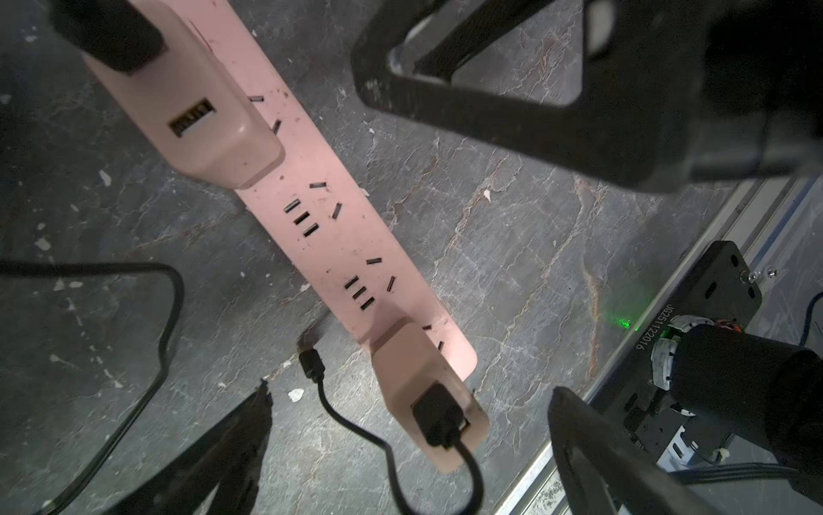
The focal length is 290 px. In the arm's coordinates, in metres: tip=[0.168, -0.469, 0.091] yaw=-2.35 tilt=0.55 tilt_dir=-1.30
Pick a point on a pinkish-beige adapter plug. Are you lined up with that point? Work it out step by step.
Pinkish-beige adapter plug: pixel (181, 97)
Where the gripper would land: (410, 408)
Error right in the picture: about -0.064 m
Error up in the picture: about 0.089 m
Picture right, in the arm's axes = (cos(yaw), sin(yaw)) = (cos(-2.35), sin(-2.35)) = (-0.703, -0.711)
Picture up, in the arm's axes = (-sin(yaw), cos(yaw)) = (0.711, -0.703)
Move = error right * picture right + error up * picture up = -0.064 * (-0.703, -0.711) + 0.089 * (0.711, -0.703) = (0.108, -0.017) m
Target = tip + move = (0.168, -0.469) + (0.108, -0.017) = (0.276, -0.486) m
Length of the move = sqrt(0.108^2 + (-0.017)^2) = 0.109 m
Lined up (within 0.02 m)? 0.109 >= 0.02, so no
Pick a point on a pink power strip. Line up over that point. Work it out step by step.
Pink power strip: pixel (310, 204)
Where the gripper would land: (410, 408)
Error right in the picture: about -0.033 m
Error up in the picture: about 0.067 m
Picture right, in the arm's axes = (cos(yaw), sin(yaw)) = (cos(-2.35), sin(-2.35)) = (-0.703, -0.711)
Picture up, in the arm's axes = (-sin(yaw), cos(yaw)) = (0.711, -0.703)
Move = error right * picture right + error up * picture up = -0.033 * (-0.703, -0.711) + 0.067 * (0.711, -0.703) = (0.071, -0.024) m
Target = tip + move = (0.168, -0.469) + (0.071, -0.024) = (0.239, -0.493) m
Length of the move = sqrt(0.071^2 + (-0.024)^2) = 0.075 m
Lined up before moving (within 0.02 m)? 0.075 >= 0.02, so no
